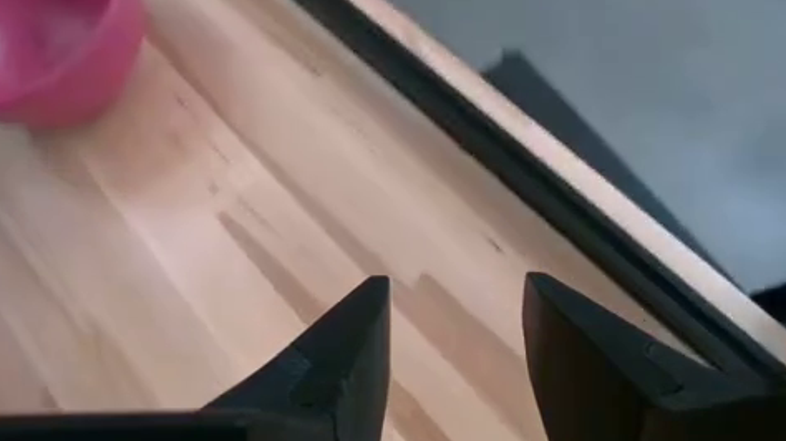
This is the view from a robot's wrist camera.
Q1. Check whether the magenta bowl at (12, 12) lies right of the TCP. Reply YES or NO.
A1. NO.

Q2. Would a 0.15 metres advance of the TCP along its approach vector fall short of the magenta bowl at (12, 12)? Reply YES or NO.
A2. YES.

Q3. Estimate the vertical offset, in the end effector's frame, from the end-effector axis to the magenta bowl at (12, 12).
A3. Up: 0.050 metres.

